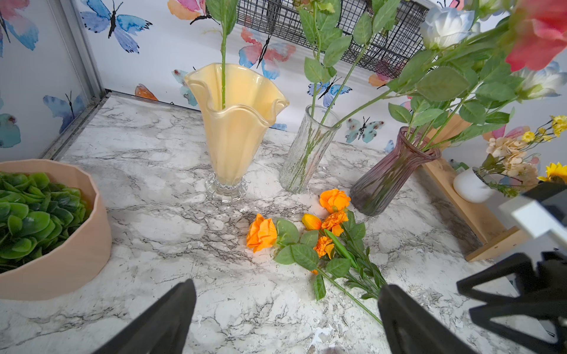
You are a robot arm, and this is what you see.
1. Forward gap along the gripper's pointing direction between gripper tips and the tan pot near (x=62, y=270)? A rough figure will do. Answer in a sentence.
The axial distance from the jaws to the tan pot is 0.09 m.
2. what's the forward distance to the yellow ruffled vase from the fingertips along the gripper's pointing direction
A rough figure will do. Answer in a sentence.
For the fingertips to be even with the yellow ruffled vase, the arm must advance 0.22 m.
3. Along the approach direction, how far is the orange tulip near (x=311, y=221) past the fingertips? A rough figure will do. Answer in a sentence.
The approach depth from the fingertips to the orange tulip near (x=311, y=221) is about 0.28 m.
4. Looking at the image, is the green stem near (x=322, y=272) situated on the gripper's left or right? Answer in a sentence.
To bring the tool in line with the green stem near (x=322, y=272), nudge it right.
5. Give me the range from the camera to the green stem near (x=322, y=272). A rough figure will do. Answer in a sentence.
The estimated depth of the green stem near (x=322, y=272) from the camera is 0.38 m.
6. What lateral offset do the fingertips have to make up to be aligned with the tan pot? A rough figure will do. Answer in a sentence.
Seen from the wrist camera, the tan pot is offset from the fingertips by 0.25 m to the left.
7. Report the horizontal and vertical correction that brings the gripper in line with the yellow ruffled vase. A rough figure will do. Answer in a sentence.
The alignment correction needed for the yellow ruffled vase in the gripper's own frame is 0.07 m to the left and 0.03 m up.
